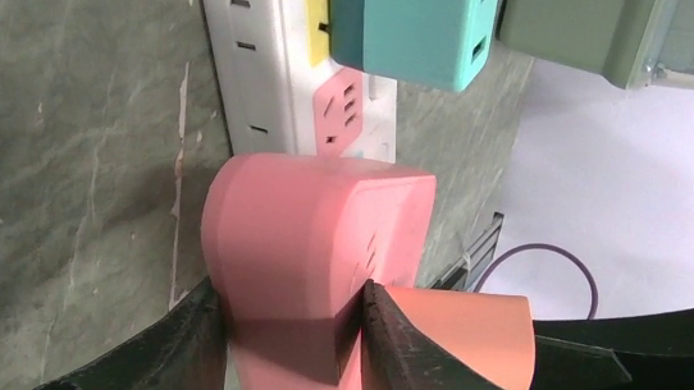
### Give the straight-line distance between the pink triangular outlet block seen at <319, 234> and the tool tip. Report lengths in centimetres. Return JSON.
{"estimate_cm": 4.3}

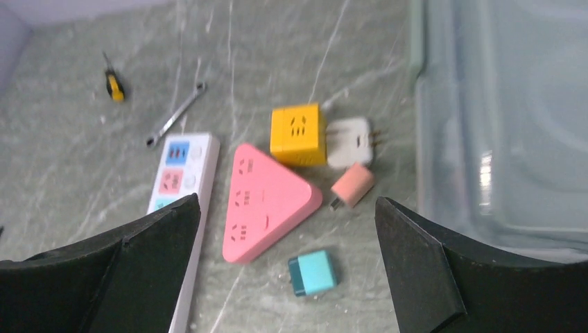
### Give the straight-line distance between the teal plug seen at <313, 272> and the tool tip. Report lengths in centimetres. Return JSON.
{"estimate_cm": 19.9}

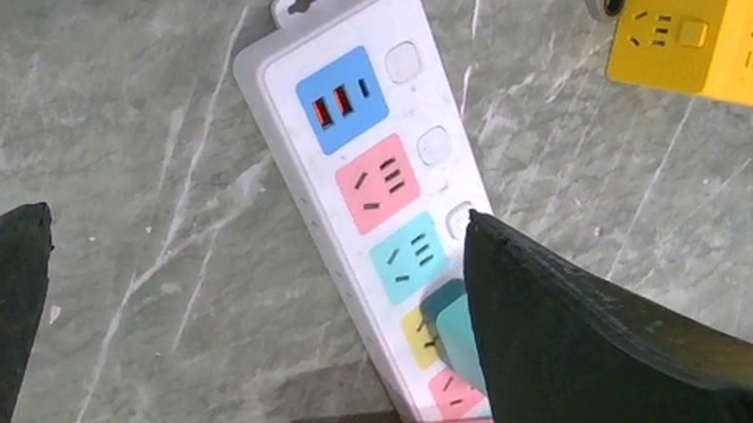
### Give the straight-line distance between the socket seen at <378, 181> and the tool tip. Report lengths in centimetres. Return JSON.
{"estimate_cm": 15.9}

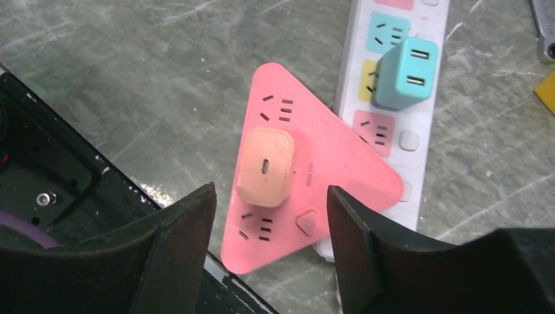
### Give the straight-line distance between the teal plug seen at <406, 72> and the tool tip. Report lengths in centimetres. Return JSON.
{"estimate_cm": 11.7}

